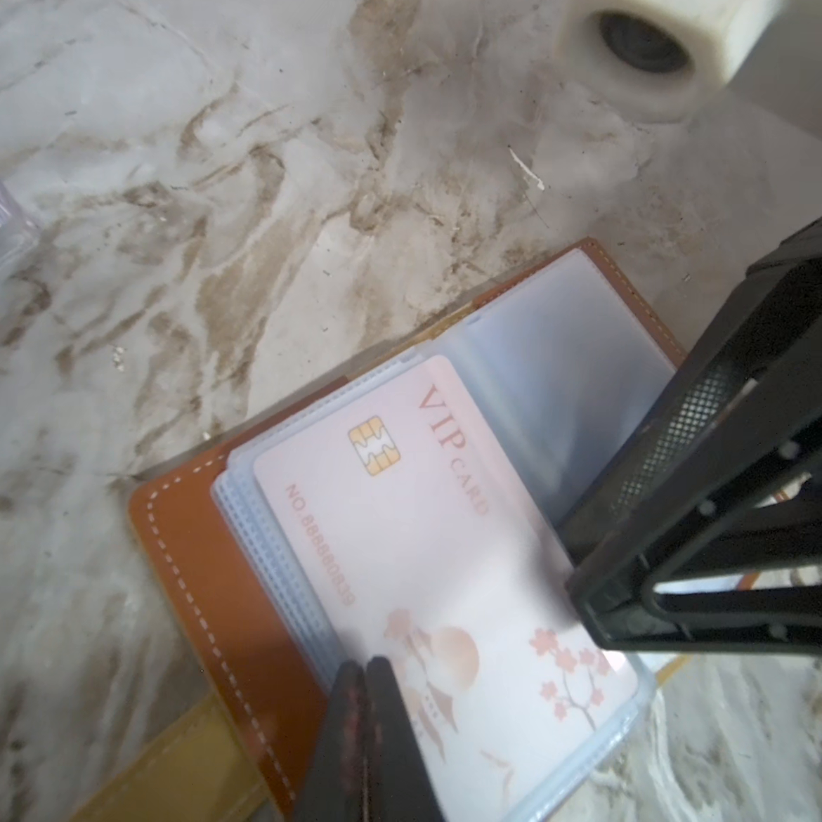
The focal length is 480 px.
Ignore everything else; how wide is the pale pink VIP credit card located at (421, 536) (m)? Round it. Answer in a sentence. The pale pink VIP credit card located at (421, 536) measures 0.05 metres across.
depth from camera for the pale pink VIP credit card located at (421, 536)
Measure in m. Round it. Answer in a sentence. The pale pink VIP credit card located at (421, 536) lies at roughly 0.11 metres from the camera.
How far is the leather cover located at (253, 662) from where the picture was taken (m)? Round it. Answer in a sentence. Relative to the camera, the leather cover located at (253, 662) sits at a depth of 0.10 metres.
